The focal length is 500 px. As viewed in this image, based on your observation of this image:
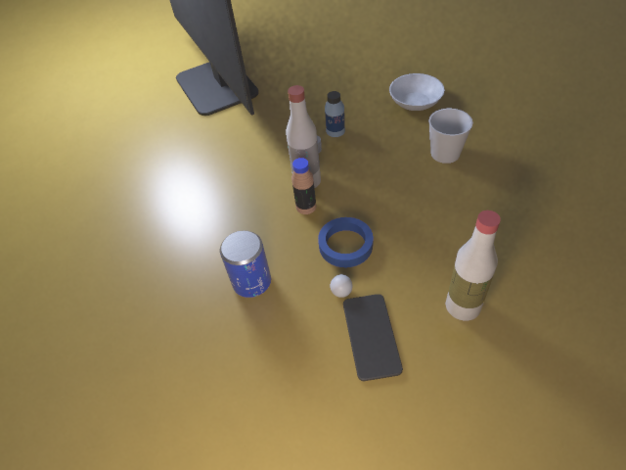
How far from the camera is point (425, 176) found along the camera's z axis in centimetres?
106.9

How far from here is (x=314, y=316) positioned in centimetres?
87.6

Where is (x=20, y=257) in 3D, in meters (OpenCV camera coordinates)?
(-0.597, 0.045, 1.018)

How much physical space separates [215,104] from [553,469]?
41.56 inches

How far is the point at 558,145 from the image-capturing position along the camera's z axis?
1097 mm

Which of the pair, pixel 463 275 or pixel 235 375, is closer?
pixel 463 275

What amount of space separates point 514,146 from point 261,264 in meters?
0.638

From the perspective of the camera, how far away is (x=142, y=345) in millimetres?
868

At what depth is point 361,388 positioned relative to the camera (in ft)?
2.587

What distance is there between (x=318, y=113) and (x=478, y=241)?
2.135ft

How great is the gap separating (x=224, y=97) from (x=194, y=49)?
290mm

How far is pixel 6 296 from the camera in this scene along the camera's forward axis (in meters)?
0.958

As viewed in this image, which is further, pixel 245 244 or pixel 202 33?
pixel 202 33

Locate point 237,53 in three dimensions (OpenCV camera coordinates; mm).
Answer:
(-153, -367, 1008)

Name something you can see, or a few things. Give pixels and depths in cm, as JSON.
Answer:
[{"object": "bowl", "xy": [416, 91], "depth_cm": 125.0}, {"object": "monitor", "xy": [221, 52], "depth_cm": 111.9}, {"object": "phone", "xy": [372, 338], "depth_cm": 83.2}, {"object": "ball", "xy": [341, 286], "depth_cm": 86.8}]

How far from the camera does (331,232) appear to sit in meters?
0.980

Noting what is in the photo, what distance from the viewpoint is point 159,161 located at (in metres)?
1.170

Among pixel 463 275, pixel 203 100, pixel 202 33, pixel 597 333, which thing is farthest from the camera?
pixel 203 100
